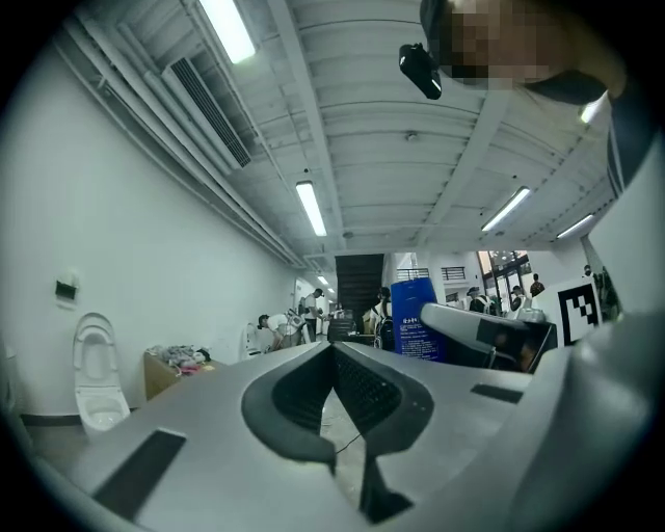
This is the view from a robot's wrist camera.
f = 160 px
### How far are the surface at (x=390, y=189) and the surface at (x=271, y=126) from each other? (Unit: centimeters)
175.2 cm

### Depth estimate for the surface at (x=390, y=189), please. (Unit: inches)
83.9 in

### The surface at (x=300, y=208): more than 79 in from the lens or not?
Yes

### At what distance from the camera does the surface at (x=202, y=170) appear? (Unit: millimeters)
1296 mm

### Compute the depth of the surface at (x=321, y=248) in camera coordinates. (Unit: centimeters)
389.3 cm

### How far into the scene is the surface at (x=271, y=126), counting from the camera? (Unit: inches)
48.8 in

